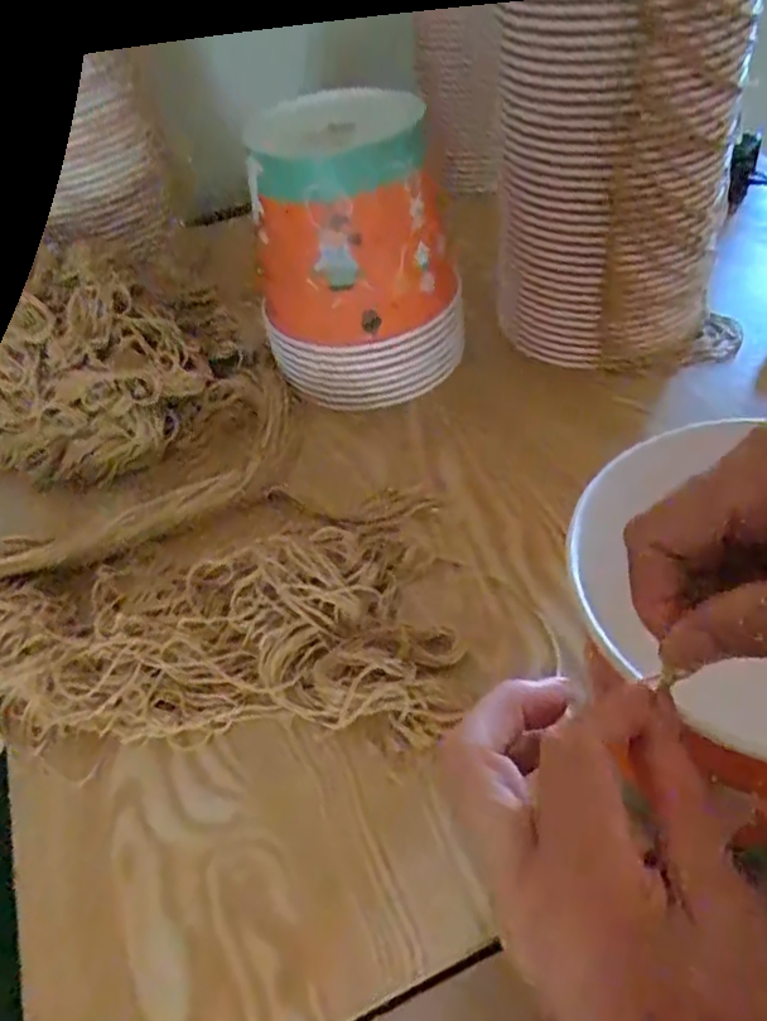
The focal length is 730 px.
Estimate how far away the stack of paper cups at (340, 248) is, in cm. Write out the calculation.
Edges: (338, 89), (373, 409)
Actual size ≈ 24.4 cm
Apparent size = √((373 - 338)² + (409 - 89)²) = 322 px
Distance = focal length · actual size / apparent size = 730 · 24.4 / 322 = 55.3 cm
